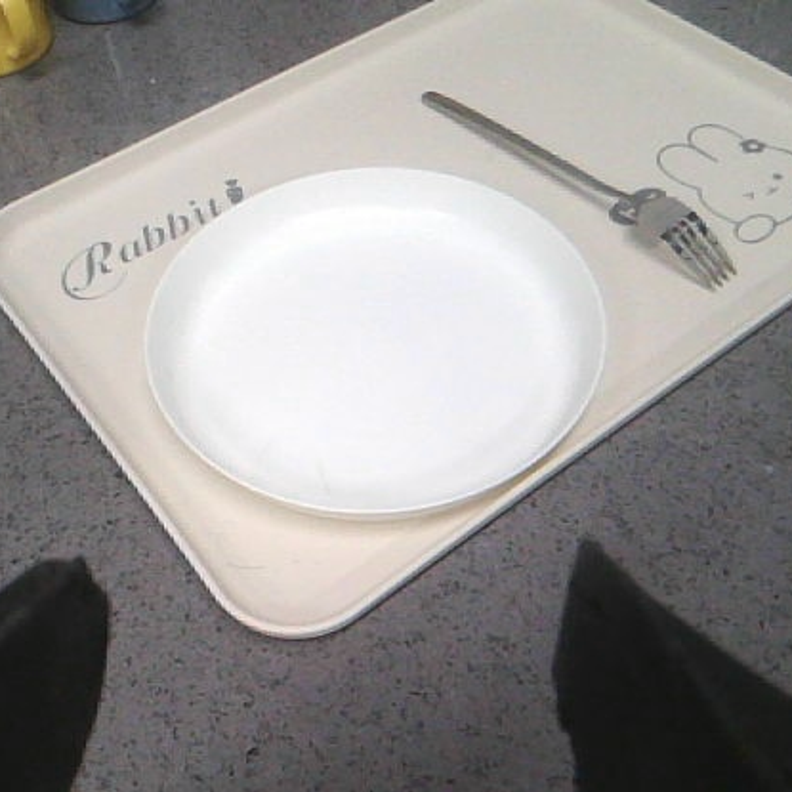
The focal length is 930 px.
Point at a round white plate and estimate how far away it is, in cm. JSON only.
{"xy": [373, 338], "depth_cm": 39.2}
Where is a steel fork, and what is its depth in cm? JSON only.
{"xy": [588, 186], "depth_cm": 44.3}
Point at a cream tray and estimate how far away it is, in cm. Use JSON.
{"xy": [294, 594], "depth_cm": 32.7}
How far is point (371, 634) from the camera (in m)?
0.32
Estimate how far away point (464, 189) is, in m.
0.43
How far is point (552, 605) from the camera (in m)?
0.32
